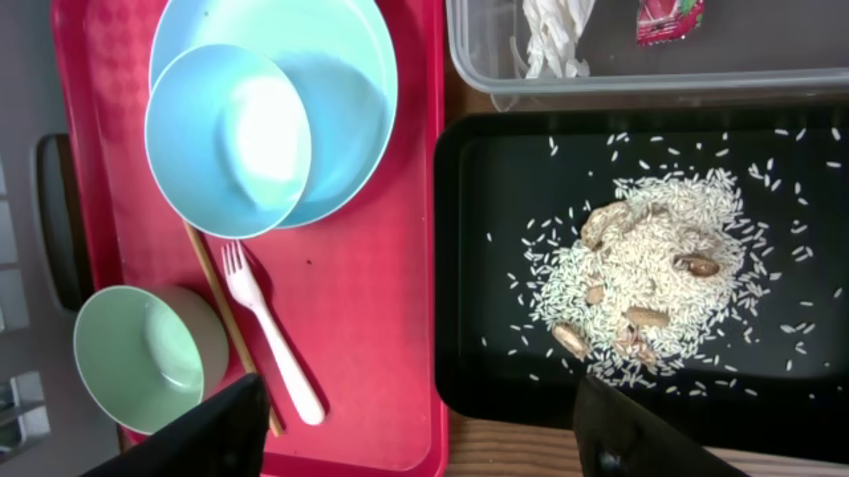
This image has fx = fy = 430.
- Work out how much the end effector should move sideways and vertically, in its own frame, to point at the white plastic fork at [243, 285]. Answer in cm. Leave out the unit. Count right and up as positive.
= -14, -10
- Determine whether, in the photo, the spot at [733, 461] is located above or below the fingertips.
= below
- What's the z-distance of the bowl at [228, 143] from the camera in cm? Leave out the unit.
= 31
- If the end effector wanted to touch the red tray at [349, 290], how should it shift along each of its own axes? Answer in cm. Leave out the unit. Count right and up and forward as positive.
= -5, -10, 20
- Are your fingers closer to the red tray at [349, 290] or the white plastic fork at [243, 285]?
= red tray
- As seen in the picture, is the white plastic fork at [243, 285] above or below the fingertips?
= above
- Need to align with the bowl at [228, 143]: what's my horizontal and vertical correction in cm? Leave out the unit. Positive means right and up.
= -14, 0
